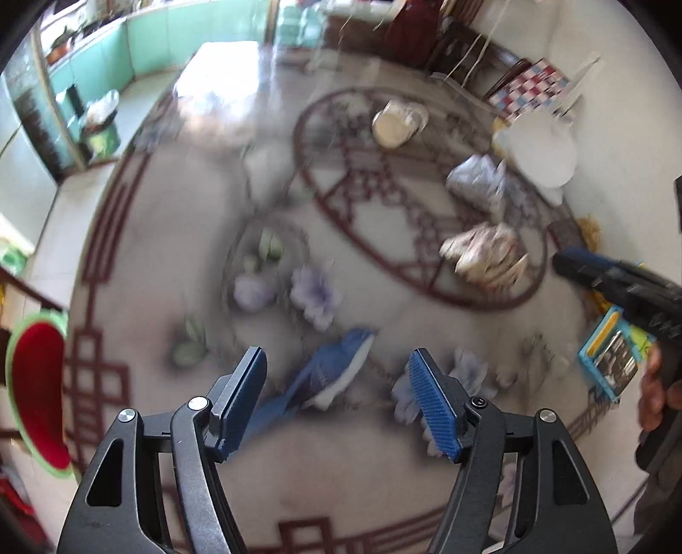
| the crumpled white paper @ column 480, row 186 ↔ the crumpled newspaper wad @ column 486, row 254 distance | 9.9 cm |
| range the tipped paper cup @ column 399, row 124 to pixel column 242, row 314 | 27.7 cm |
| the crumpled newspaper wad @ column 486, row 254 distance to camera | 21.9 cm |
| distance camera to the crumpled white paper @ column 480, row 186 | 26.0 cm |
